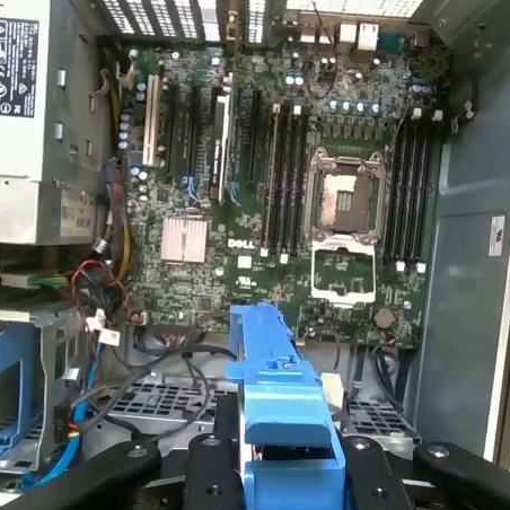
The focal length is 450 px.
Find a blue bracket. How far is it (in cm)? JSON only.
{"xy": [293, 495], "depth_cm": 9.7}
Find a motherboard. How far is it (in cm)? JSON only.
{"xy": [283, 166], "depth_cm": 44.8}
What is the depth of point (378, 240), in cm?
45.5
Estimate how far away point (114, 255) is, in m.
0.399
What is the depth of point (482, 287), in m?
0.353
